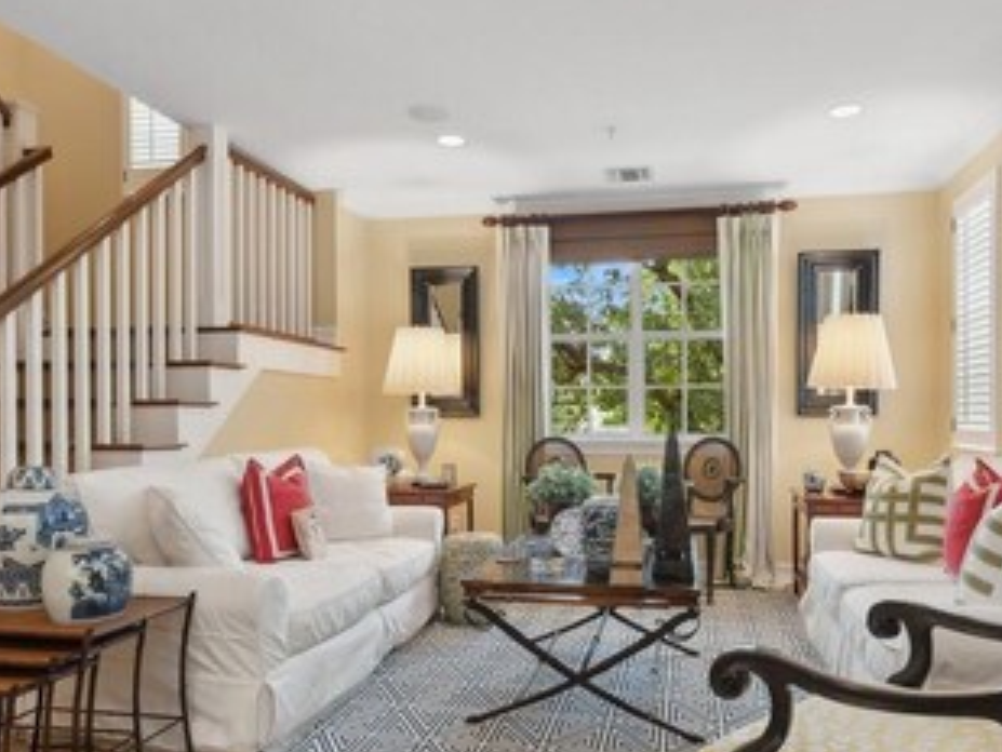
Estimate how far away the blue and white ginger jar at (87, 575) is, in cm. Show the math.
Edges: (40, 579), (133, 579)
True size: about 25.5 cm
Size in pixels = 133 - 40 = 93 px
Focal length: about 820 px
Distance from the camera = focal length * true size / size in pixels = 820 * 25.5 / 93 = 224.8 cm
